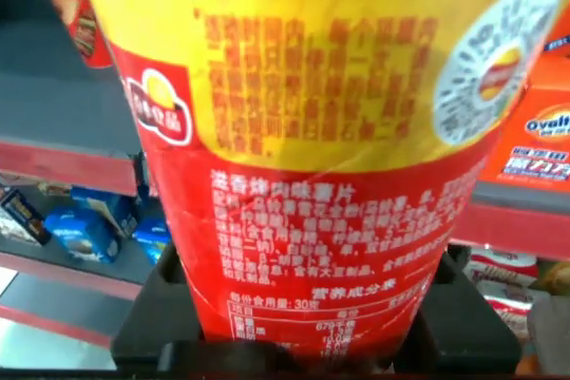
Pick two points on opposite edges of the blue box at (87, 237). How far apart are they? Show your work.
True size ≈ 15.5 cm
Endpoints: (58, 208), (111, 261)
Size in the image = √((111 - 58)² + (261 - 208)²) = 75 px
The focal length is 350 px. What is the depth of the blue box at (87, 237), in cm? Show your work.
Depth = focal length × true size / size in the image = 350 × 15.5 / 75 = 72.3 cm
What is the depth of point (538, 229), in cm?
31.6
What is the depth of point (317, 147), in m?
0.04
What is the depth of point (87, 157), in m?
0.40
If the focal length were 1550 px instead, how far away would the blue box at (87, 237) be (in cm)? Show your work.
Depth = focal length × true size / size in the image = 1550 × 15.5 / 75 = 320.3 cm
